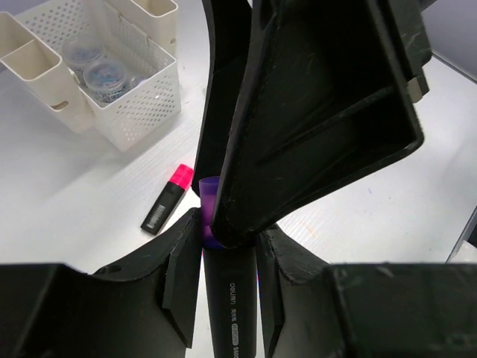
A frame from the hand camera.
<question>Give the true size of the pink-black marker at (168, 199) along its longest axis. Report lengths in inches. Just the number.</question>
<answer>4.1</answer>
<question>2in of clearance, enough for the pink-black marker at (168, 199)? Answer yes or no.</question>
<answer>yes</answer>
<question>Q: distance between the black marker at (232, 306) and the white organizer at (141, 111)? Report lengths in inches. Just the number.</question>
<answer>12.6</answer>
<question>What's the z-distance of the black marker at (232, 306) from the camera? Report lengths in inches. Just the number.</question>
<answer>5.7</answer>
